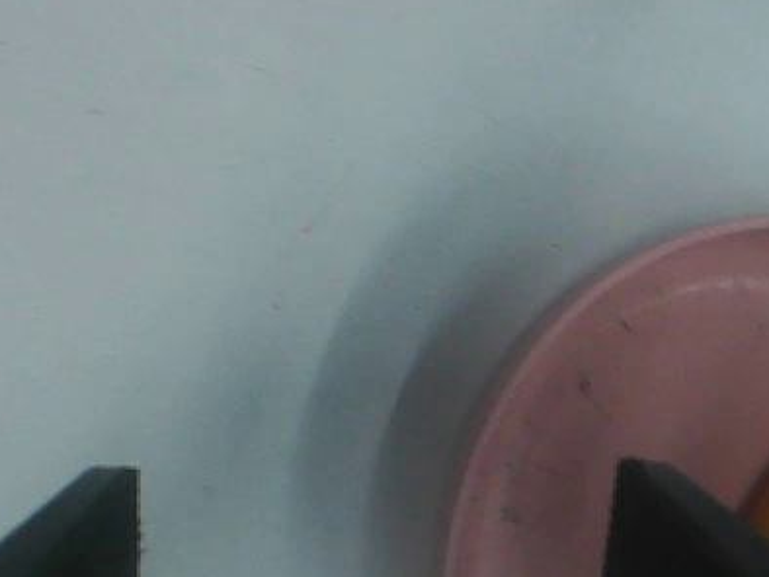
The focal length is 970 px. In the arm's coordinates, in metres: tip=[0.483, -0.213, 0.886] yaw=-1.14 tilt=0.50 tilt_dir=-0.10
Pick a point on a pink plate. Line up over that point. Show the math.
Pink plate: at (668, 379)
Where the gripper would land: (225, 438)
Offset right in the image ≈ 0.121 m
Offset up in the image ≈ 0.015 m
Image right, in the arm's axes = (cos(yaw), sin(yaw)) = (cos(-1.14), sin(-1.14)) = (0.418, -0.909)
Image up, in the arm's axes = (-sin(yaw), cos(yaw)) = (0.909, 0.418)
Move = offset right · image right + offset up · image up = 0.121 · (0.418, -0.909) + 0.015 · (0.909, 0.418) = (0.064, -0.104) m
New position = tip + move = (0.483, -0.213) + (0.064, -0.104) = (0.547, -0.317) m
Distance to move = √(0.064² + (-0.104)²) = 0.122 m
Lined up before moving (within 0.02 m)? 0.122 ≥ 0.02, so no
